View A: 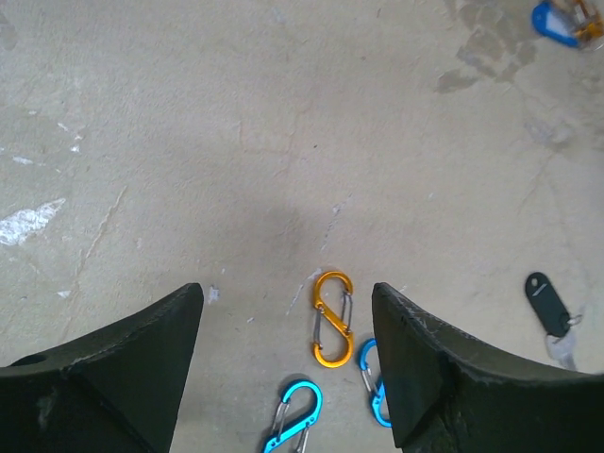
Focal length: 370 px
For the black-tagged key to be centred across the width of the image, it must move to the left.
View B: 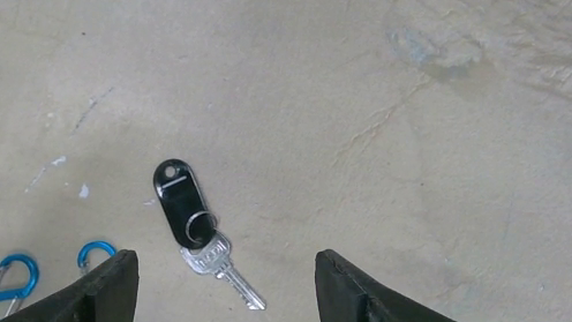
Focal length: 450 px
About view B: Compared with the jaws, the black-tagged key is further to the left in the image.
